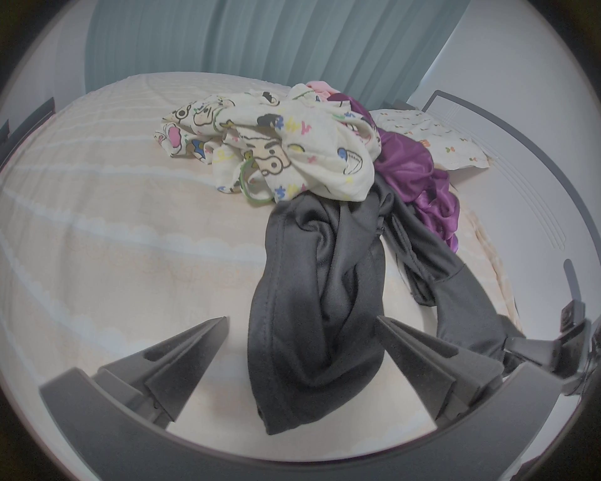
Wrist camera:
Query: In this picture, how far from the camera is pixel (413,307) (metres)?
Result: 0.140 metres
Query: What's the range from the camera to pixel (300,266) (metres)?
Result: 0.109 metres
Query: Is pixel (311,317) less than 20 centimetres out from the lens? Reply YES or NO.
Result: YES
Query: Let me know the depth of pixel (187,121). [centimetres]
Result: 13.3 centimetres
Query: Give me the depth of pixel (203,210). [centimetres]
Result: 12.4 centimetres
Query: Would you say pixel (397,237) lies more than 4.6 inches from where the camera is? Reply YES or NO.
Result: YES
